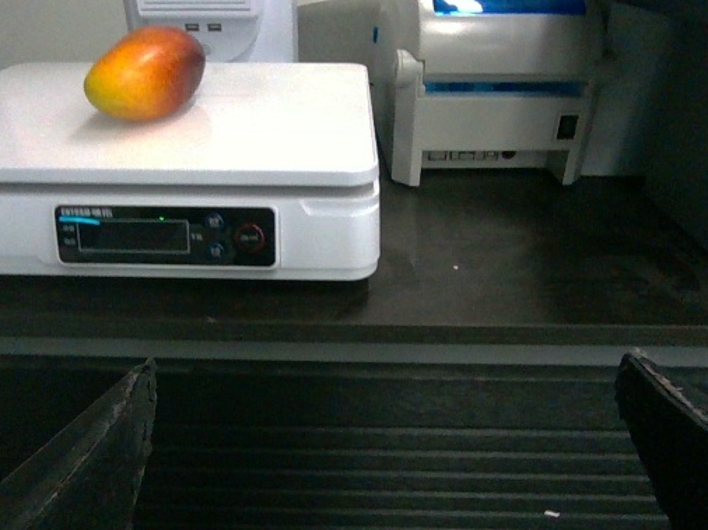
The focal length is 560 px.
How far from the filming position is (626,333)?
1.166ft

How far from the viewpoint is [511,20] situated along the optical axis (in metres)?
0.45

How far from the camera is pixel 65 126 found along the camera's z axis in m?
0.38

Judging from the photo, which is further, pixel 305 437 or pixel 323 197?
pixel 305 437

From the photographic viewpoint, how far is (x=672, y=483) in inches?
3.38

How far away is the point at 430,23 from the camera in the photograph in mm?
450

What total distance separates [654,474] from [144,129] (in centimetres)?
36.6

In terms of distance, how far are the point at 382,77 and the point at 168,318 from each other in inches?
12.79

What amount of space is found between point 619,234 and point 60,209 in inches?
15.87

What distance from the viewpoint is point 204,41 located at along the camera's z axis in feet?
1.98

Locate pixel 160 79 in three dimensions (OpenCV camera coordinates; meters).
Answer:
(-0.129, -0.124, 0.366)

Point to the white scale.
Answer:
[291, 136]

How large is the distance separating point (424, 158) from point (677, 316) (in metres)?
0.25

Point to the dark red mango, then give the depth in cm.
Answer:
[146,73], 36.0 cm

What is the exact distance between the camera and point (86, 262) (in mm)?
333

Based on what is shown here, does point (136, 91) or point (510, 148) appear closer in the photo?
point (136, 91)

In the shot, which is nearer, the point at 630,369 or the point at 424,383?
the point at 630,369

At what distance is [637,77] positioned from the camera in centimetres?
48.2

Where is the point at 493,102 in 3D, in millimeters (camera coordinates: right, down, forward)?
(117, -137, 476)
